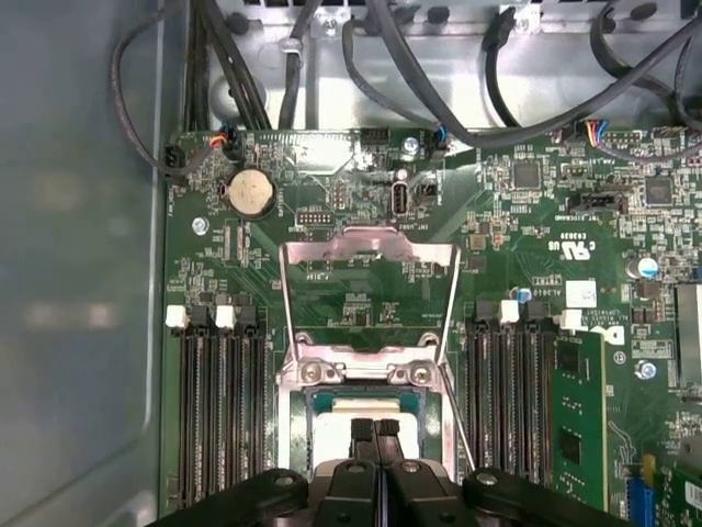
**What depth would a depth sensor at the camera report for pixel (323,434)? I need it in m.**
0.180

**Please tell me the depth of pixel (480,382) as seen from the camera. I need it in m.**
0.185

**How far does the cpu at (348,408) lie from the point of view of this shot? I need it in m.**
0.181

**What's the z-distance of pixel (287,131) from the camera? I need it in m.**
0.198

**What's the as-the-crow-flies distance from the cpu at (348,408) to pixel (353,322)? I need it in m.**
0.036

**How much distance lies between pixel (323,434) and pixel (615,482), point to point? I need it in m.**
0.126

